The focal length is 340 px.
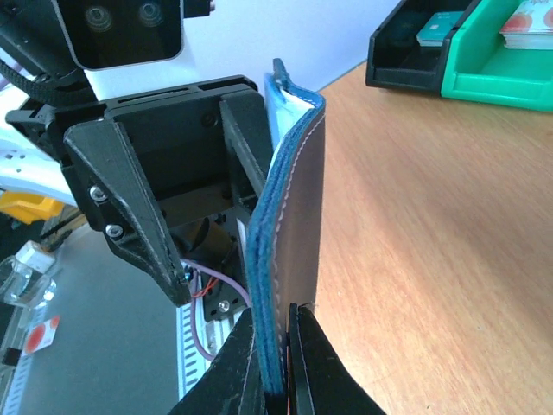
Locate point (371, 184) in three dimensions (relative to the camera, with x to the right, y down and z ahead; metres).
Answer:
(0.125, -0.026, 0.439)

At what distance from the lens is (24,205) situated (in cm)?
73.4

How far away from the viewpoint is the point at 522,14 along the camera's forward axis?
41.7cm

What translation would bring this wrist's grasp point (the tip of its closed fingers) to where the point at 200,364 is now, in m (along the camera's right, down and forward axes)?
(-0.091, 0.163, 0.322)

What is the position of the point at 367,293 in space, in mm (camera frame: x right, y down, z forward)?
(100, 95, 362)

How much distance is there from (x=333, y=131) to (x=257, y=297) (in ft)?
1.616

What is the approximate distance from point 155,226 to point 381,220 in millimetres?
334

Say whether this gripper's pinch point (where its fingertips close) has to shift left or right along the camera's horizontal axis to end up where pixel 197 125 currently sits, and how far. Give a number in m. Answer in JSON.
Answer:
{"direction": "left", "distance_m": 0.037}

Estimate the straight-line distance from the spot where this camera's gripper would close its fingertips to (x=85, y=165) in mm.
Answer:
89

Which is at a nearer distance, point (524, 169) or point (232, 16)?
point (524, 169)

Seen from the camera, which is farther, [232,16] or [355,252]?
[232,16]

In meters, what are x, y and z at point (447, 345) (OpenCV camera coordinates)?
(0.154, 0.125, 0.300)

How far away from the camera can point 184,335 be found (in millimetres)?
456

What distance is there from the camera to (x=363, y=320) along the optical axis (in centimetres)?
35.0

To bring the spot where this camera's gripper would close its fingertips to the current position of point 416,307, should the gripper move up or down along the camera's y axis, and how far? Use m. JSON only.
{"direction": "down", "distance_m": 0.066}

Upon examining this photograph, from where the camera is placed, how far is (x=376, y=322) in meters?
0.342

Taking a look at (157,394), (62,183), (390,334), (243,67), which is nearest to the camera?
(390,334)

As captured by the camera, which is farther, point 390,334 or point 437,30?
point 437,30

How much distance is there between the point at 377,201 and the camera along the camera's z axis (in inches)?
16.54

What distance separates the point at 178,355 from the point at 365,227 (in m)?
0.292

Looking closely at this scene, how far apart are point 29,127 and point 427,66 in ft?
1.639

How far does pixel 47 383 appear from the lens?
54.6 centimetres

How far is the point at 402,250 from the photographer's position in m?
0.369

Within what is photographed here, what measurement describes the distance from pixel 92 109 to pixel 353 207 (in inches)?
13.35

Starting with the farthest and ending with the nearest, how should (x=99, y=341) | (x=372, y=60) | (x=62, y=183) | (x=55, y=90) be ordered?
(x=99, y=341)
(x=372, y=60)
(x=62, y=183)
(x=55, y=90)

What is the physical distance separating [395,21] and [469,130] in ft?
0.666

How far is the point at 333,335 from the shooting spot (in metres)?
0.357
